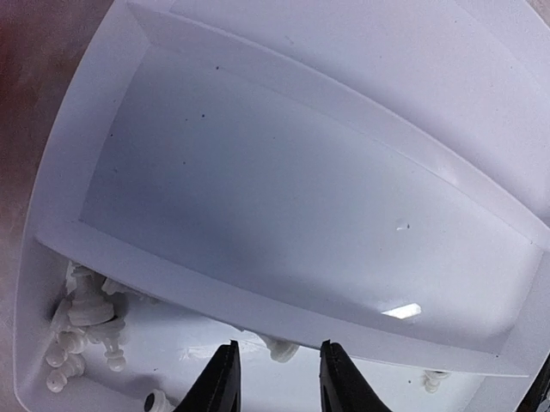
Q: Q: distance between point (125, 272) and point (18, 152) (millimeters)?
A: 78 millimeters
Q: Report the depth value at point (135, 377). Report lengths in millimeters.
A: 117 millimeters
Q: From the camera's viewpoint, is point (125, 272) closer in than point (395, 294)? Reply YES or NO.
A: YES
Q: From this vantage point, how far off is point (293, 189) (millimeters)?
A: 118 millimeters
